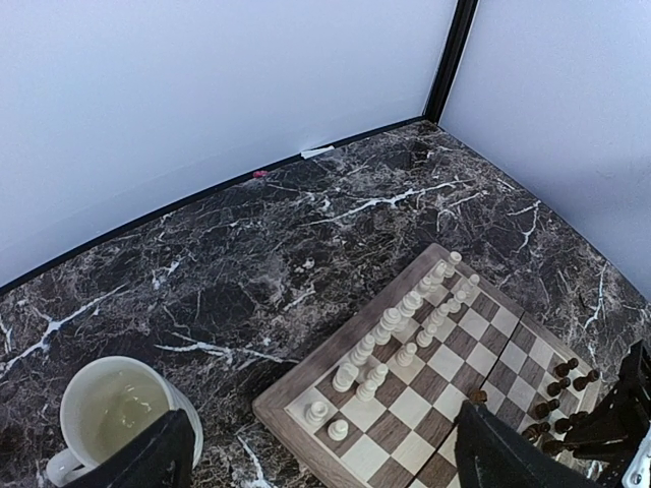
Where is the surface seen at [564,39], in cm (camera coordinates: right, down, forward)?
(44.5, -37.3, 44.1)

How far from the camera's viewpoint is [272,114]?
48.7 cm

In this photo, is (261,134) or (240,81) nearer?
(240,81)

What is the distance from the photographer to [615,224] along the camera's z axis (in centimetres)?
49.8

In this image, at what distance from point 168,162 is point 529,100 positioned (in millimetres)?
650

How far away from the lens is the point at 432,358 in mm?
314

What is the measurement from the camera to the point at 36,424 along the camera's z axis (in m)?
0.235

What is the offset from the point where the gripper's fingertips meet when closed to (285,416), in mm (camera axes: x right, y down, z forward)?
(-29, 88, 175)

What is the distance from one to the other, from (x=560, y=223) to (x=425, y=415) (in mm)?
468

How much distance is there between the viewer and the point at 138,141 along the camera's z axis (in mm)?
375

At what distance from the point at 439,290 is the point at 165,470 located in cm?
34.5

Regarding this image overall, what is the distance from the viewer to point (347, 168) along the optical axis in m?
0.539

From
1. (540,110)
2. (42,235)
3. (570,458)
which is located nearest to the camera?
(570,458)

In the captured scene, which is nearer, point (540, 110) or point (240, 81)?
point (240, 81)

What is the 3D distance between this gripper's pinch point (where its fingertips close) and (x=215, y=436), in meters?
0.229

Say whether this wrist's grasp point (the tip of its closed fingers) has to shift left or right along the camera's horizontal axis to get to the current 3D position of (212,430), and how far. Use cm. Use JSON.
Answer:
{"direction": "left", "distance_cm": 9.6}

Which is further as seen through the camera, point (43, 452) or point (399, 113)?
point (399, 113)

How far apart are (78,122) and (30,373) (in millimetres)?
278

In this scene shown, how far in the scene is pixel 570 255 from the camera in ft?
1.554

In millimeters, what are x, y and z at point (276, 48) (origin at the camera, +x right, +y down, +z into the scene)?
(-54, -263, 411)

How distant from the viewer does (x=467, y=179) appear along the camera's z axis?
56.5 cm

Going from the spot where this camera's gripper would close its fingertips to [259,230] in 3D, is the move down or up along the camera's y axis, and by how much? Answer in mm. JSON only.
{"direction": "up", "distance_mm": 74}

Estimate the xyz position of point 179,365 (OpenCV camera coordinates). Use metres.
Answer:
(-0.133, 0.115, 0.307)

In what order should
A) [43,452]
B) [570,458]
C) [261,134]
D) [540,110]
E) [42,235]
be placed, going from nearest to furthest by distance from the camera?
1. [43,452]
2. [570,458]
3. [42,235]
4. [261,134]
5. [540,110]

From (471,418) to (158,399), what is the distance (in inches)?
10.33

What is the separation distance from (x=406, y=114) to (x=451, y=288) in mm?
471

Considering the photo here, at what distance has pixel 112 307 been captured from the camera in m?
0.335
